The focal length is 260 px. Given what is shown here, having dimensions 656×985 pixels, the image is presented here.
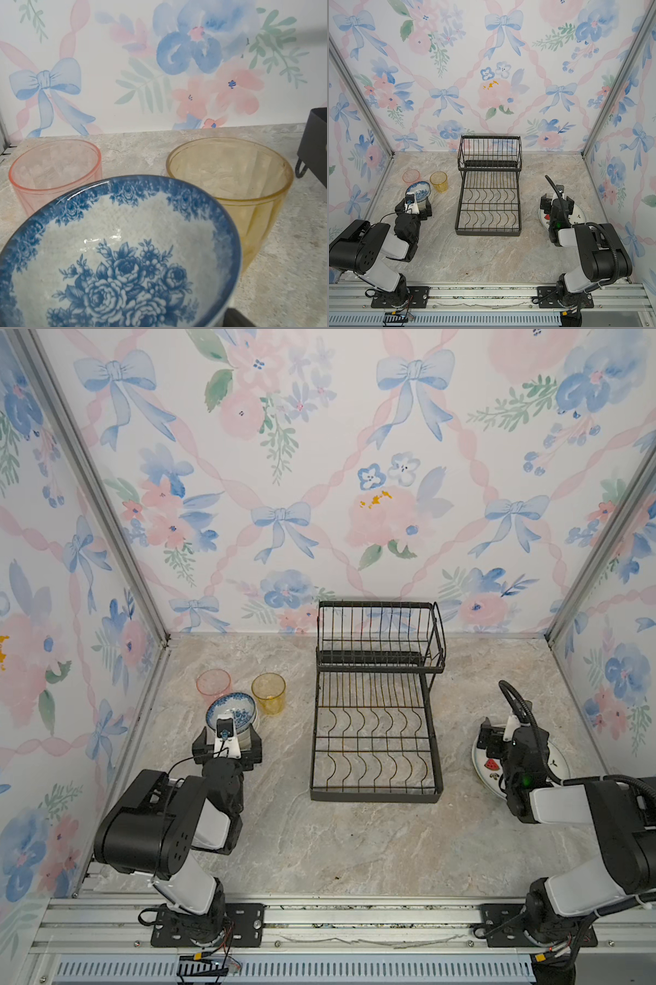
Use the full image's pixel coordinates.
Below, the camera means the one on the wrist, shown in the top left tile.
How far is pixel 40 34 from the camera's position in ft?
1.344

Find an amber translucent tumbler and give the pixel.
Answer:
(230, 187)

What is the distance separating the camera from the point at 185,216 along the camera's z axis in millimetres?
149

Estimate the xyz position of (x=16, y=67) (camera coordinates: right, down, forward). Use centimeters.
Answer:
(-27.0, -16.8, 42.8)

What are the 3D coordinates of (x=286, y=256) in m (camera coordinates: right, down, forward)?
(0.103, 0.077, 0.257)

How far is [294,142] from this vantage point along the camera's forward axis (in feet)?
1.408

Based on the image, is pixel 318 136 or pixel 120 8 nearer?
pixel 318 136

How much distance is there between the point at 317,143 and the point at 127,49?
0.970ft

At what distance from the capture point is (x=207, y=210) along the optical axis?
143mm

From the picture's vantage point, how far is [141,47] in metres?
0.440

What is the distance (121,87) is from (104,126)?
0.250ft

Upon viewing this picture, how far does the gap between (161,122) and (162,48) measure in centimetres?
12.0

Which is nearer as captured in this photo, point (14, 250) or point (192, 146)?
point (14, 250)

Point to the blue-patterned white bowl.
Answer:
(116, 281)

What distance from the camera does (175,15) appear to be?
16.77 inches

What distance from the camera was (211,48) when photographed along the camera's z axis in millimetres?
454

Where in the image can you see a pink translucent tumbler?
(55, 174)

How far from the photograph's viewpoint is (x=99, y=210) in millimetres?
158

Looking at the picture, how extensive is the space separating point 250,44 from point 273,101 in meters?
0.101

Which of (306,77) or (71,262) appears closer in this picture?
(71,262)
